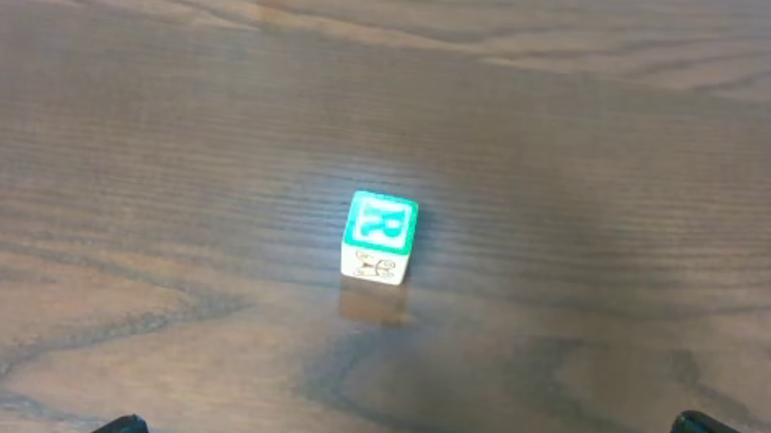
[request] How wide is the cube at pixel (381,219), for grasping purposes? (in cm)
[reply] 2.9 cm
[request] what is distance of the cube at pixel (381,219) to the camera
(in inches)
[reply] 9.4 in
